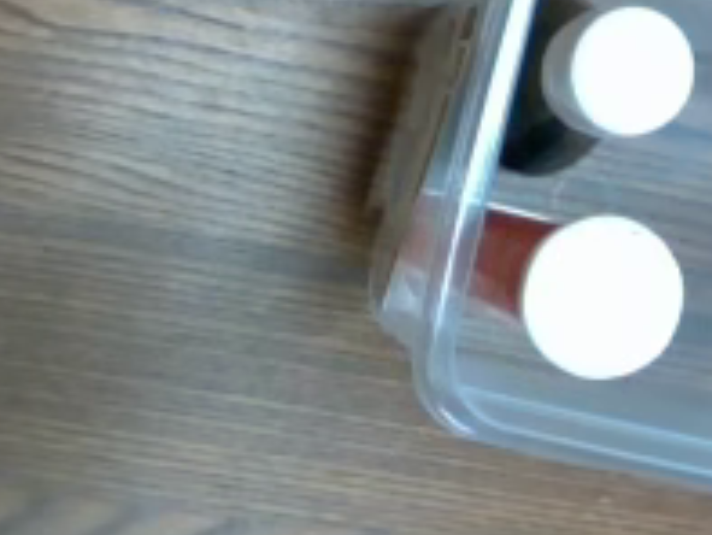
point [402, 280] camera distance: 38.0 cm
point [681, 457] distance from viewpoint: 34.9 cm
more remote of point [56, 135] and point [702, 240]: point [702, 240]
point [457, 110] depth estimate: 36.4 cm
